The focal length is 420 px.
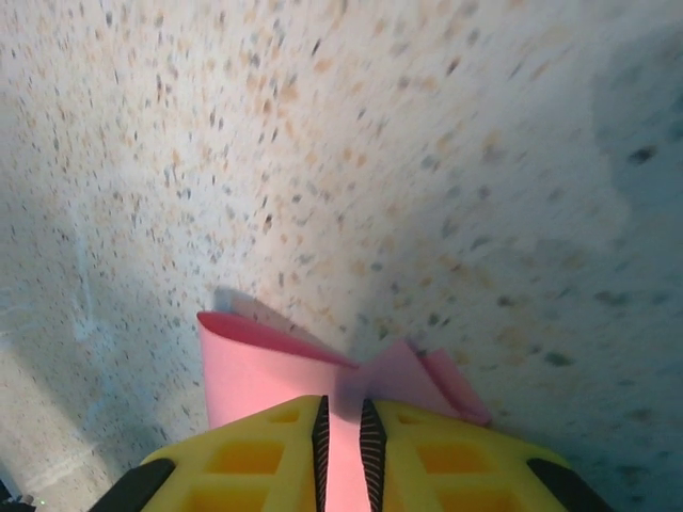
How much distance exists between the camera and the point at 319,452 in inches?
3.14

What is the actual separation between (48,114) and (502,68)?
163mm

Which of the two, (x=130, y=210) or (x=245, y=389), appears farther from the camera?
(x=130, y=210)

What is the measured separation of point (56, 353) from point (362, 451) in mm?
204

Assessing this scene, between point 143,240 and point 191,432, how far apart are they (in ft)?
0.23

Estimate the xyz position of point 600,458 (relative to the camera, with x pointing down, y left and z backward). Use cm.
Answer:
(3.2, -4.1, -6.6)

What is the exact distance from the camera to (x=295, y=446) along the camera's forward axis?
66mm

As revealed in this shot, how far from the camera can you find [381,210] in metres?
0.08

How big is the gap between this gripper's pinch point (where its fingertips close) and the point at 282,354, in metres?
0.02

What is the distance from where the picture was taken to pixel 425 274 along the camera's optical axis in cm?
7.6

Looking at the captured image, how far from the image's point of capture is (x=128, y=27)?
11.1 centimetres

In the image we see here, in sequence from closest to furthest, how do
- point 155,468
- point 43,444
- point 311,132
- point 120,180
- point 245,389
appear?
point 155,468 → point 311,132 → point 245,389 → point 120,180 → point 43,444

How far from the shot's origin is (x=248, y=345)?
0.346 ft

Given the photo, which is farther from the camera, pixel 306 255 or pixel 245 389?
pixel 245 389

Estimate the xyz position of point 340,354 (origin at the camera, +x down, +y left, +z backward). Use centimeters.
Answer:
(2.1, 0.0, -9.4)

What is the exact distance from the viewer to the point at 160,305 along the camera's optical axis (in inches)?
5.43

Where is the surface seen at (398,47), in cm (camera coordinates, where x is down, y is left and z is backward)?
(-3.5, -0.9, -6.8)

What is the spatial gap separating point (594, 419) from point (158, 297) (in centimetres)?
12.5

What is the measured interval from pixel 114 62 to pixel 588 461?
148 mm

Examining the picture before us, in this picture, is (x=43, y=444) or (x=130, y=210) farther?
(x=43, y=444)

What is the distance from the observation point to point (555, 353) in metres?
0.07

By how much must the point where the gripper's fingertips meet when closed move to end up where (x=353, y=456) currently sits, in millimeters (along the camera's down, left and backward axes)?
(12, -1, -7)

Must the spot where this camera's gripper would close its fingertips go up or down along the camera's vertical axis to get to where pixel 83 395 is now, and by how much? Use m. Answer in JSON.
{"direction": "down", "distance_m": 0.034}

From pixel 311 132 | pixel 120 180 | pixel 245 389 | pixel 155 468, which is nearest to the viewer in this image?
pixel 155 468

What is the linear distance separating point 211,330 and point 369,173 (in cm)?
6.4

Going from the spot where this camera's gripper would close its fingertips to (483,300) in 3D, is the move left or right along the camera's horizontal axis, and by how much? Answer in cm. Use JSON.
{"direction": "right", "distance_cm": 2.3}

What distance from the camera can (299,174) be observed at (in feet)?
0.29
